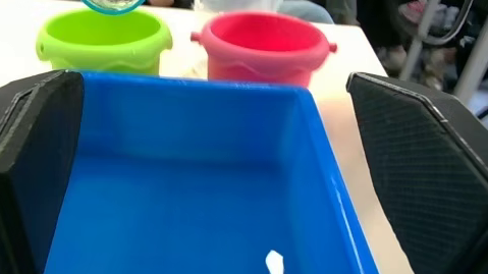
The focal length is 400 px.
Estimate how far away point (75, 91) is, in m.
0.090
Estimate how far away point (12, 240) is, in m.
0.063
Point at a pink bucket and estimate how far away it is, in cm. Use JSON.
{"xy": [250, 39], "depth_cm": 38.5}
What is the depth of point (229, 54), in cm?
34.2
